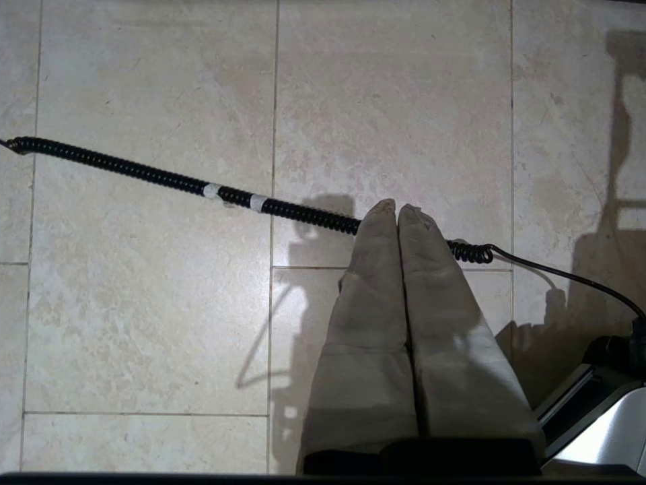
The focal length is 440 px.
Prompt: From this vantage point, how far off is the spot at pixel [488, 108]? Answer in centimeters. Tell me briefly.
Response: The depth at the spot at pixel [488, 108] is 60.2 cm.

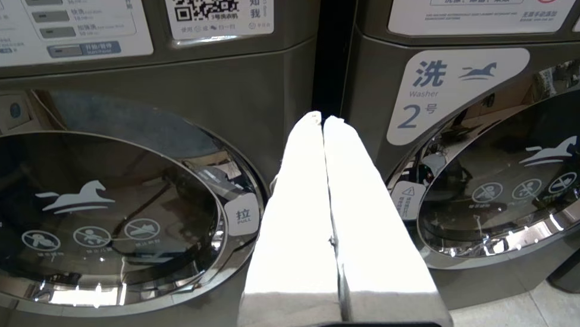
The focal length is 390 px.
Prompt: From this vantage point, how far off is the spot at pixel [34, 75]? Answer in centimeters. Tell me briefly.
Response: The depth at the spot at pixel [34, 75] is 37.0 cm.

